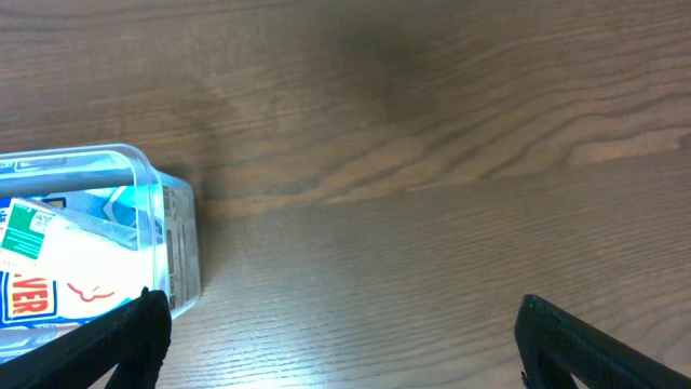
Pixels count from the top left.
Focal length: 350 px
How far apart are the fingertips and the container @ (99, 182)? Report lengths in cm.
26.4 centimeters
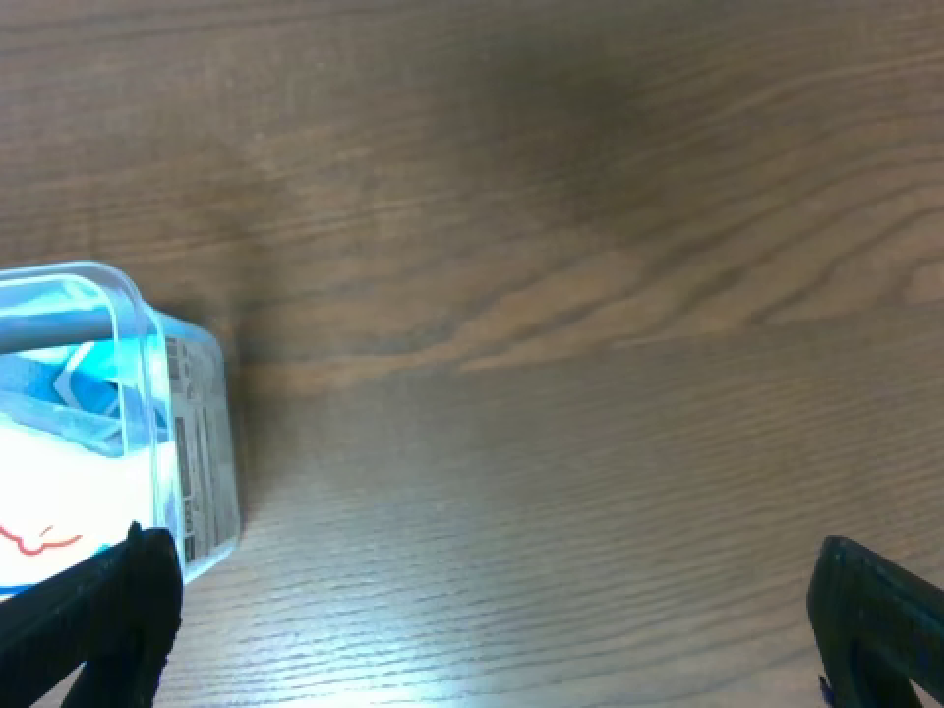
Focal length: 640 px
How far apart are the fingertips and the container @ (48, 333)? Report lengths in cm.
26.5 centimeters
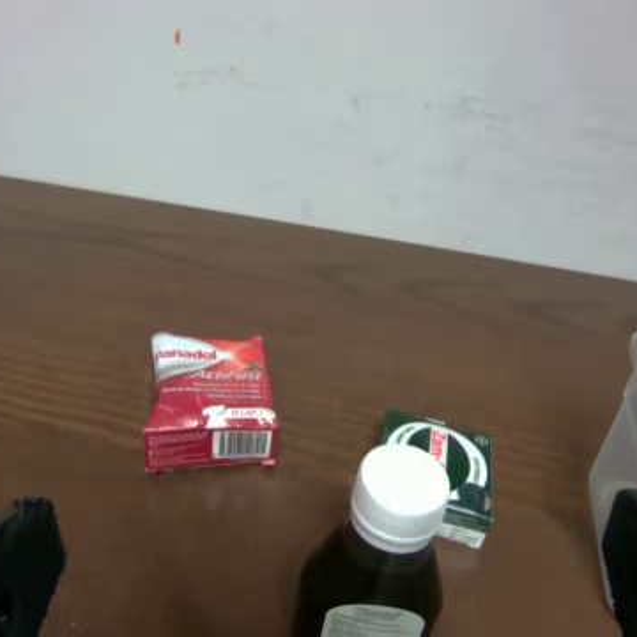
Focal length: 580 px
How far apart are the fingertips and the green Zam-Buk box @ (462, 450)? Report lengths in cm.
23.8 centimeters
